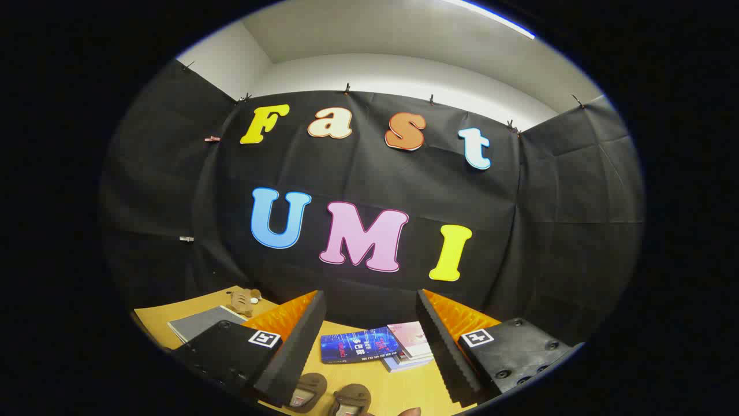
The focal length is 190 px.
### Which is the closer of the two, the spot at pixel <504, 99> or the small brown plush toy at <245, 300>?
the small brown plush toy at <245, 300>

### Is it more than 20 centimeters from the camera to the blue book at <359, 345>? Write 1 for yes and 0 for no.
1

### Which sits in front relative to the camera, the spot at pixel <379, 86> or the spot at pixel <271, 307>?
the spot at pixel <271, 307>

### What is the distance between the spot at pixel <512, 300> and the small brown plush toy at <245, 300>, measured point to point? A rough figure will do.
about 132 centimeters

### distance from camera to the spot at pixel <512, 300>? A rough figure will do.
about 70 centimeters

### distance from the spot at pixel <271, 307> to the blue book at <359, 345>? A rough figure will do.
about 50 centimeters

